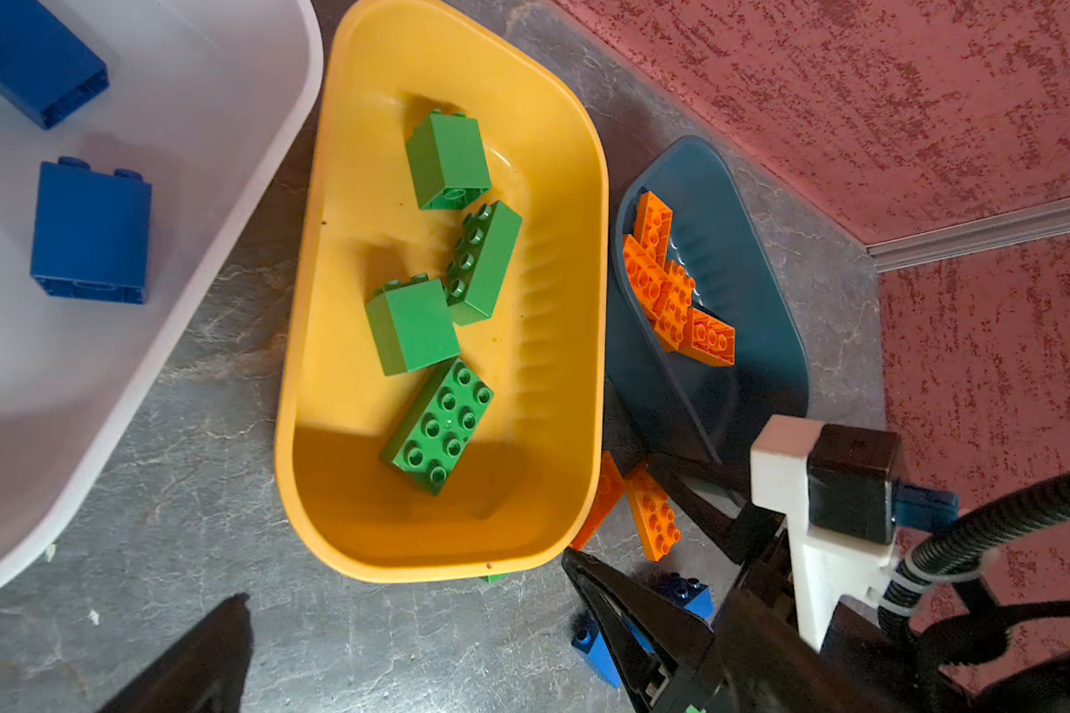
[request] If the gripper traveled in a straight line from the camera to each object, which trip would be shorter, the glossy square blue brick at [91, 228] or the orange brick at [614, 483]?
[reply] the glossy square blue brick
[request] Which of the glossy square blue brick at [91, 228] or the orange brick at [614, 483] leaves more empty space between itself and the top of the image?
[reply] the orange brick
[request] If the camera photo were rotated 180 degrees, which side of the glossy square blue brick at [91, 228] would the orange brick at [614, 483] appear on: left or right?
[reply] left
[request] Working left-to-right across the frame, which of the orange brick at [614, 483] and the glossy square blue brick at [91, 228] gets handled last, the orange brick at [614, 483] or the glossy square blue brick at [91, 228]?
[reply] the orange brick
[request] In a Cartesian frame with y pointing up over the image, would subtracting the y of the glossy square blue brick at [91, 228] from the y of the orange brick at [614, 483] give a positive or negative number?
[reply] negative
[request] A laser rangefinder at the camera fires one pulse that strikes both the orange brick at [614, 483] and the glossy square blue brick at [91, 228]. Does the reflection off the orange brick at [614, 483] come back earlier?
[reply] no
